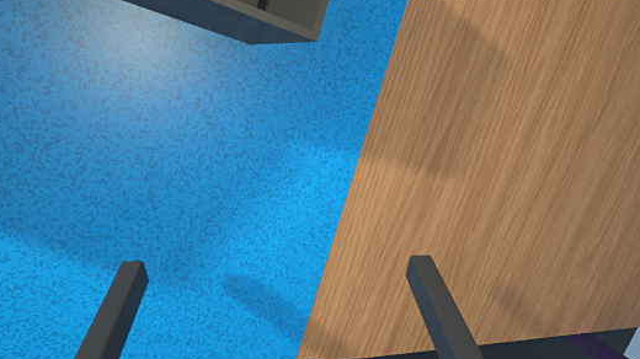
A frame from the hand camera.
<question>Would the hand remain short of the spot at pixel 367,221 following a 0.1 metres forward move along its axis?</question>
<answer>No.</answer>
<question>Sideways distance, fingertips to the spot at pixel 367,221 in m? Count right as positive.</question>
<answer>+0.050</answer>
